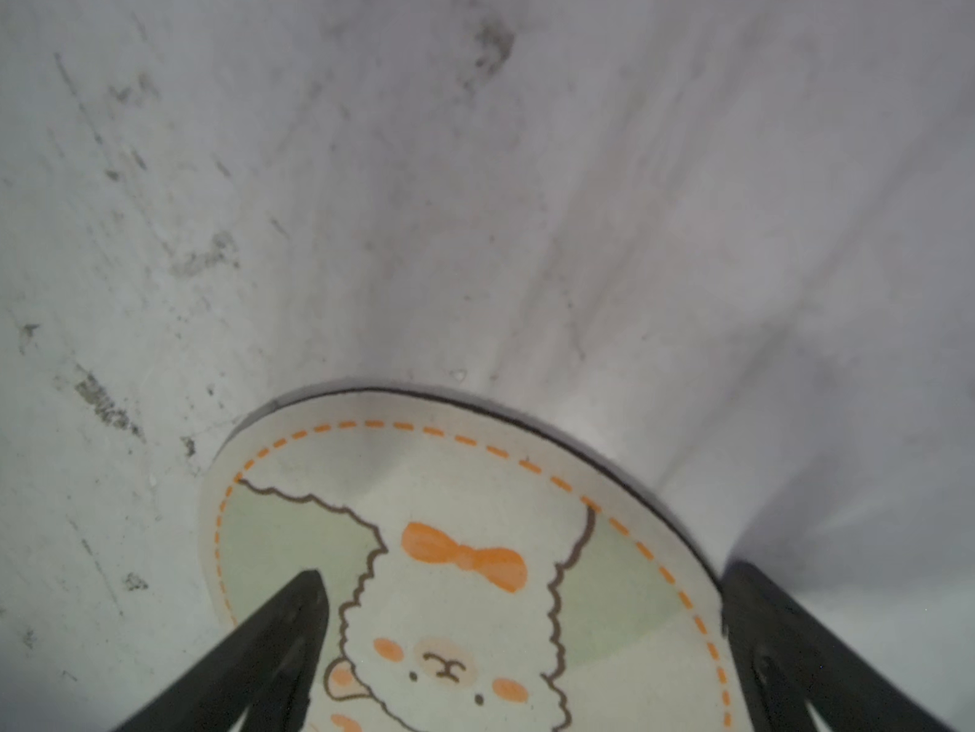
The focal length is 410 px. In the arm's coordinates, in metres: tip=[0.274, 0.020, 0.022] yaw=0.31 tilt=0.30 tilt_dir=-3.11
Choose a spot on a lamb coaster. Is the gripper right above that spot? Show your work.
Lamb coaster: pixel (480, 601)
Spot straight below the gripper: (534, 560)
Gap right in the image ~ -0.014 m
Gap up in the image ~ -0.019 m
Image right, in the arm's axes = (cos(yaw), sin(yaw)) = (cos(0.31), sin(0.31)) = (0.952, 0.305)
Image up, in the arm's axes = (-sin(yaw), cos(yaw)) = (-0.305, 0.952)
Move = gap right * image right + gap up * image up = -0.014 * (0.952, 0.305) + (-0.019) * (-0.305, 0.952) = (-0.008, -0.022) m
Goal = tip + move = (0.274, 0.020) + (-0.008, -0.022) = (0.266, -0.002) m
Distance to move = sqrt((-0.008)**2 + (-0.022)**2) = 0.023 m
Lined up (within 0.02 m)? 0.023 >= 0.02, so no
